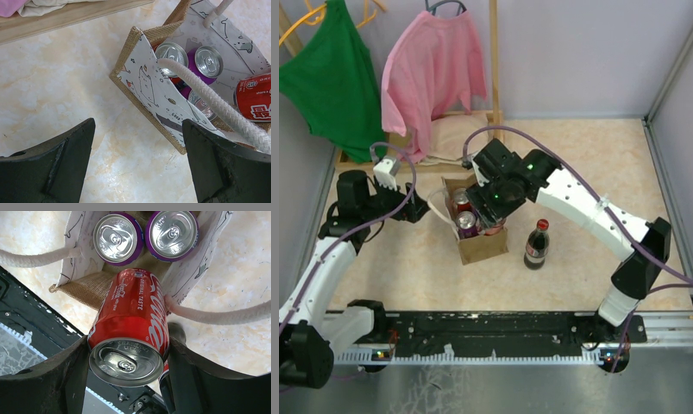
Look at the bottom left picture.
| viewer distance to the spot at pixel (168, 395) | 21.7 centimeters. |
| foreground pick, the spot at pixel (179, 233) vs the red cola can near (131, 320) | The red cola can near (131, 320). |
| estimated depth of the spot at pixel (147, 252) | 30.3 centimeters. |
| the spot at pixel (181, 384) depth | 9.7 centimeters. |
| the spot at pixel (39, 241) depth | 31.9 centimeters. |
| the spot at pixel (59, 292) z-depth | 35.4 centimeters. |
| depth of the spot at pixel (165, 221) | 18.5 centimeters. |
| the red cola can near (131, 320)–the spot at pixel (147, 252) distance | 22.5 centimeters. |
